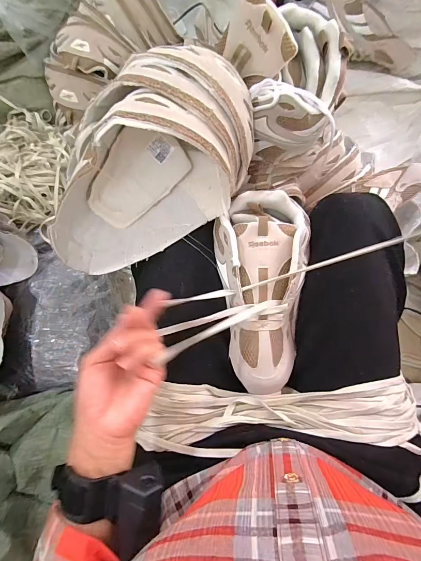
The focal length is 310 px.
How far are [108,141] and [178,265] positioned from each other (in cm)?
15.8

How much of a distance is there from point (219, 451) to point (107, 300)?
18.11 inches

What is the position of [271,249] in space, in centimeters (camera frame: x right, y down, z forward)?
(7.0, -3.6, 35.5)

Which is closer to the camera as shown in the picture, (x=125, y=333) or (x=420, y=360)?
(x=125, y=333)

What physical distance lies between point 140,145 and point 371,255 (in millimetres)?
296

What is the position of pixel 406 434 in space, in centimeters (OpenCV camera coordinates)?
(21.4, 16.8, 33.5)

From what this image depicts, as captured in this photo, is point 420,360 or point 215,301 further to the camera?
point 420,360

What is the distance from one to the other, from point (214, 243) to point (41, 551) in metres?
0.336

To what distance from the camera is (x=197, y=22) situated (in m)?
0.754

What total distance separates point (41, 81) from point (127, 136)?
662 mm

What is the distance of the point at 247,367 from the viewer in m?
0.360

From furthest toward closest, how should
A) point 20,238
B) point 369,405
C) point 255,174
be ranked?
point 20,238, point 255,174, point 369,405

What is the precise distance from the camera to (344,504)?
195 mm

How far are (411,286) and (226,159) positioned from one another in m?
0.600

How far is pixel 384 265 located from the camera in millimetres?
361

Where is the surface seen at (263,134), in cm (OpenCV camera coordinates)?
(6.6, -18.3, 38.5)

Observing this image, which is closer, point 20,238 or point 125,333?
point 125,333

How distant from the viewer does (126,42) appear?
0.695 metres

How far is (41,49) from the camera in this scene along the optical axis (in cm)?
73.6

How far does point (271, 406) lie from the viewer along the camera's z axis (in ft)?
1.177

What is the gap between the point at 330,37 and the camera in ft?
1.093

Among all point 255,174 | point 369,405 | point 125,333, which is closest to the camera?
point 125,333

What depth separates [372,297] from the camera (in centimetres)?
37.0
